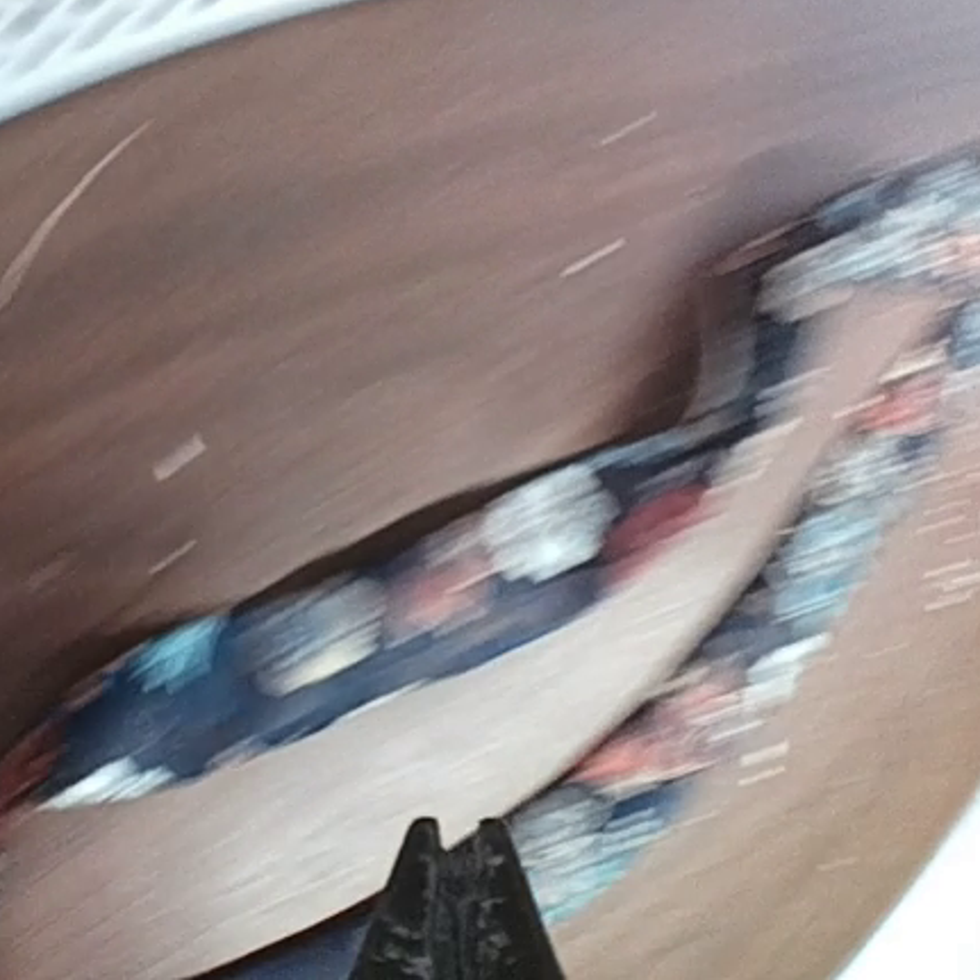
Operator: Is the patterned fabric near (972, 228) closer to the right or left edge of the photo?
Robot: right
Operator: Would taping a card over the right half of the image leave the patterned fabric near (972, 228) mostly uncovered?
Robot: no
